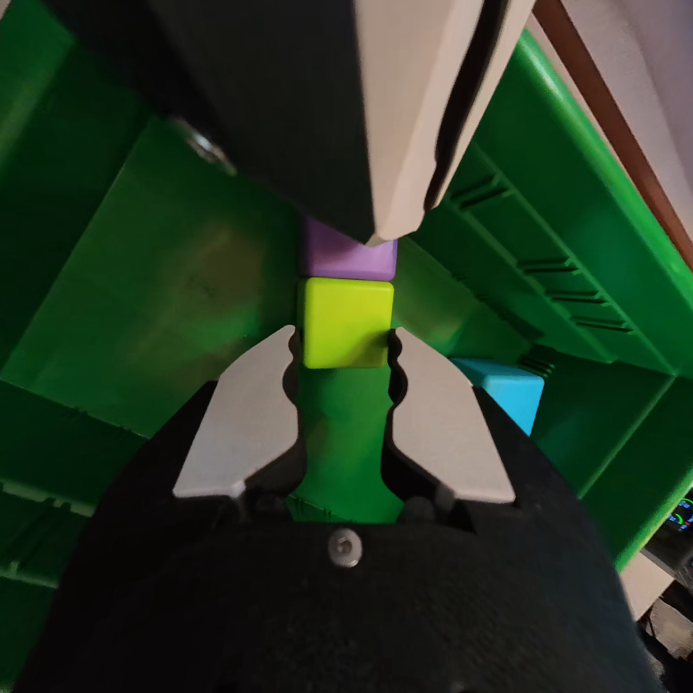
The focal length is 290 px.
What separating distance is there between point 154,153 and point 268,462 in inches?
6.15

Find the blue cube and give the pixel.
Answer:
(513,390)

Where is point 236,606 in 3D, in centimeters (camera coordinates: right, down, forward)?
(-1.6, 3.9, 4.4)

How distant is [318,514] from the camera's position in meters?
0.204

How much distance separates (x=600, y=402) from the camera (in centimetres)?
16.6

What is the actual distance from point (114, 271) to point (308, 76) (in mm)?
164

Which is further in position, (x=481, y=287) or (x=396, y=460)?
(x=481, y=287)

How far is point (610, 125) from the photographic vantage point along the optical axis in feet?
0.643

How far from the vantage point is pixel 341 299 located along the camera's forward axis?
0.432 ft

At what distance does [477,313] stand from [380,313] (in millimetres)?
96

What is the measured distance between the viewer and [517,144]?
0.087 meters

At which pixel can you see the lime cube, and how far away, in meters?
(345, 322), 0.133 meters

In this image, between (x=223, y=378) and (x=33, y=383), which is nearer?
(x=223, y=378)

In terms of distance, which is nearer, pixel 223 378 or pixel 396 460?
pixel 396 460

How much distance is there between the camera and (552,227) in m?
0.107

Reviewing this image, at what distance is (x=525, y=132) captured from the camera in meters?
0.083

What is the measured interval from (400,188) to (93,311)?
16.8 cm

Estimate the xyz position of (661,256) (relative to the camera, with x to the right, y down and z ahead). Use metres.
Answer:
(0.102, -0.029, 0.094)

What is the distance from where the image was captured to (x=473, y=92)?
0.189ft

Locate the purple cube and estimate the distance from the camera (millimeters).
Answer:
(348, 258), 130 millimeters

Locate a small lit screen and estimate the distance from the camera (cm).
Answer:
(680, 521), 26.1 cm
